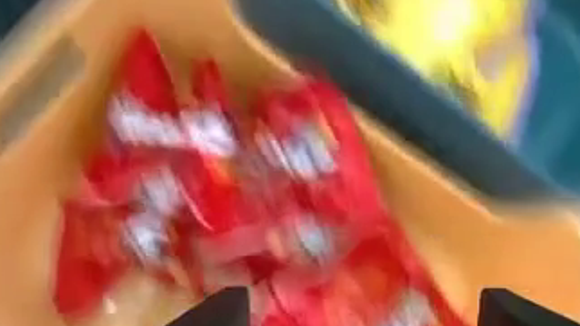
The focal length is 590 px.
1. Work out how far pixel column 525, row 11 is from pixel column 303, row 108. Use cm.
That's roughly 14.7 centimetres.
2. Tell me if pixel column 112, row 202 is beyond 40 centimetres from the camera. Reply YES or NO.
NO
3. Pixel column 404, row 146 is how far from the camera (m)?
It's roughly 0.235 metres from the lens.
